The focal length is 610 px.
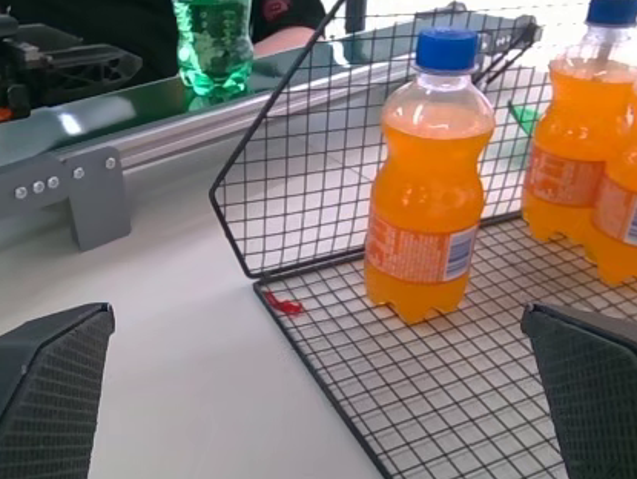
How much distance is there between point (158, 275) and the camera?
15.71 inches

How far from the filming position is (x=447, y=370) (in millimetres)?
331

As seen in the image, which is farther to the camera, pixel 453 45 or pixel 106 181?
pixel 106 181

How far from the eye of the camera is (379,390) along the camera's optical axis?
0.316m

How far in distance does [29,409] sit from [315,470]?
0.226 metres

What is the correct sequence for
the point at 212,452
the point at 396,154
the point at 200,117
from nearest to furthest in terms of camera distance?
the point at 212,452, the point at 396,154, the point at 200,117

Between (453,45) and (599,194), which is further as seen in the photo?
(599,194)

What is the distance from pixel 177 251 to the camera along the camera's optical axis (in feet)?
1.399

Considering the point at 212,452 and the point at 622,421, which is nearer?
the point at 622,421

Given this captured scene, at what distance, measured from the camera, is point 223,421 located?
0.293 m

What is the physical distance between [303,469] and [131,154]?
0.852ft

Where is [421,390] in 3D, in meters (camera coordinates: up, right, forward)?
(-0.079, 0.054, 0.317)

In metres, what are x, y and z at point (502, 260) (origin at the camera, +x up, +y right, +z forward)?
(-0.015, 0.125, 0.424)

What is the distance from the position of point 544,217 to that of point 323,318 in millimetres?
178

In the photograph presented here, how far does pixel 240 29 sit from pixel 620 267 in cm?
33.1

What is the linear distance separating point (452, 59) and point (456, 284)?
0.124m

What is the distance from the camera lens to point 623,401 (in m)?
0.076

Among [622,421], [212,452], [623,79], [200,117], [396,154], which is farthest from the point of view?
[200,117]

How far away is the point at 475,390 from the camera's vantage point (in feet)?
1.047

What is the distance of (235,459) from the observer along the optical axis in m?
0.274

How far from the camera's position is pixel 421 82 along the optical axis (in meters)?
0.310

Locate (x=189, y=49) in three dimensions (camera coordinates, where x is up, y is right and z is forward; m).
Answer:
(0.153, -0.105, 0.495)

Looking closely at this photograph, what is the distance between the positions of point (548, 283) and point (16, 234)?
379 mm
